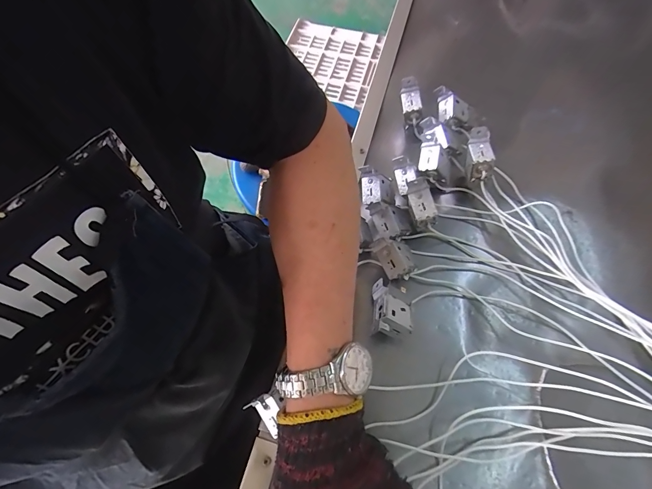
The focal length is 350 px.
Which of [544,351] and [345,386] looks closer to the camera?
[345,386]

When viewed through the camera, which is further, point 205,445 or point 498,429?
point 205,445

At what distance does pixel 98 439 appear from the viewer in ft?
0.85

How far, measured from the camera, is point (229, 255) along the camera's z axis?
0.43m

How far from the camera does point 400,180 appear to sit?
1.298ft

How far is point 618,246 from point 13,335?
0.56 m

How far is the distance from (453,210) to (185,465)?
1.361 ft

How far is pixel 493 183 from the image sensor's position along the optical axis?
0.42m

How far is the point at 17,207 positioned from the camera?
0.16 m

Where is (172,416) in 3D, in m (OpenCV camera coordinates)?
(-0.146, 0.164, 0.329)

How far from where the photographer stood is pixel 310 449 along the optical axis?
0.771 feet

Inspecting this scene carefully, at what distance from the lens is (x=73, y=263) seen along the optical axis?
193 mm

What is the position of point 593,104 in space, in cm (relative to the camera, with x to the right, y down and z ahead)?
(48.6, -25.5, 62.8)

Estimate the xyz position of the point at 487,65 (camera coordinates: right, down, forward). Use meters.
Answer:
(0.357, -0.397, 0.764)

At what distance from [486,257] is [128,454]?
1.339 feet

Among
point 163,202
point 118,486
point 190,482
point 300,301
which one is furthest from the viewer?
point 190,482

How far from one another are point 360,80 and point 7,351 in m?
0.91

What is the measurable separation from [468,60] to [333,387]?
854 mm

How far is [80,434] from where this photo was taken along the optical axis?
0.24 metres

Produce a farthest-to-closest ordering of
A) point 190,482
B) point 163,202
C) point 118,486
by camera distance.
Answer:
point 190,482 > point 118,486 > point 163,202

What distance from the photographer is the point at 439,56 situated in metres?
0.86

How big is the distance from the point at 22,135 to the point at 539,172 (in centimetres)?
60.8

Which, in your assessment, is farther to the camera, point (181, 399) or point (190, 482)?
point (190, 482)
